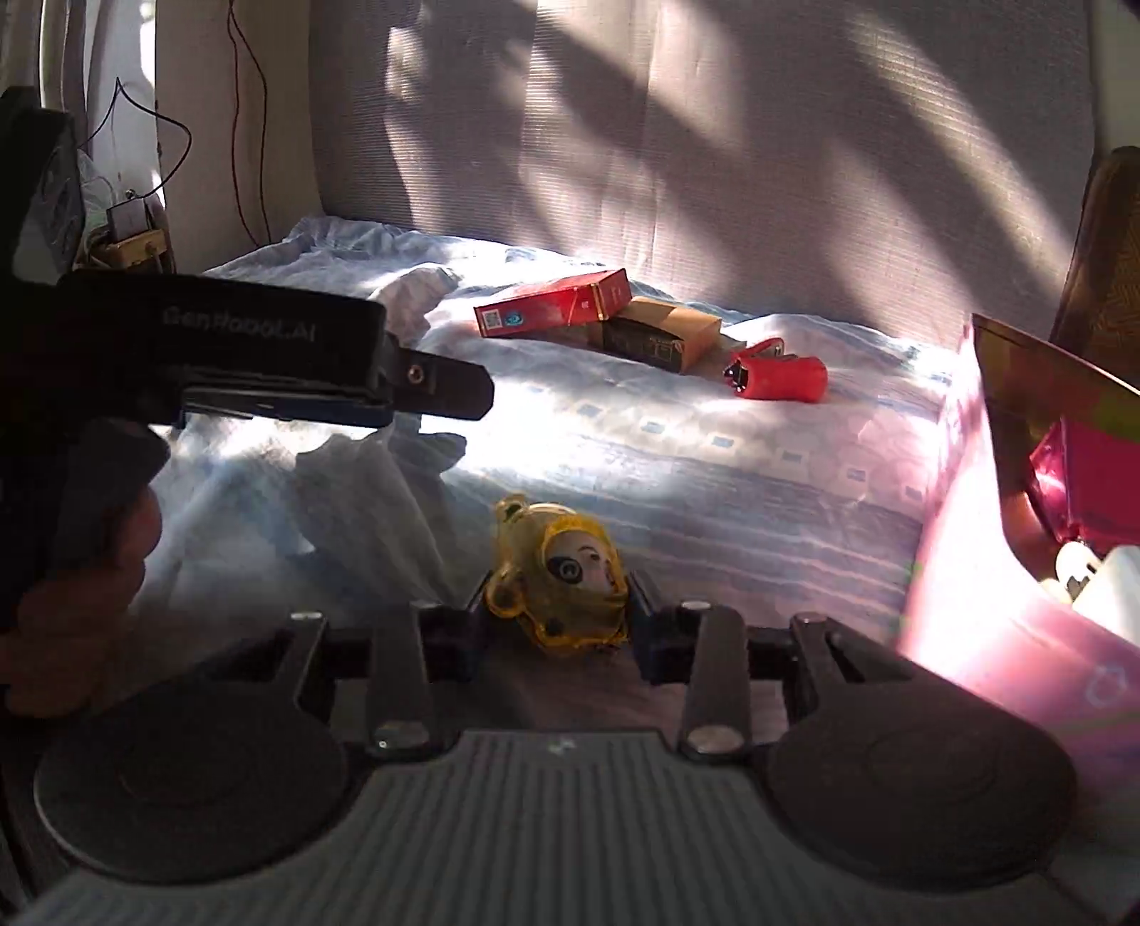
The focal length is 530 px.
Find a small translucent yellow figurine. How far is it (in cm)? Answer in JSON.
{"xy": [556, 580], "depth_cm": 12.4}
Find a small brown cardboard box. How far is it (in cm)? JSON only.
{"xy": [667, 335], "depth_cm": 29.1}
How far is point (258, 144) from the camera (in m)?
0.534
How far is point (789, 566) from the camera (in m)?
0.171
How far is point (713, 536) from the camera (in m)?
0.186
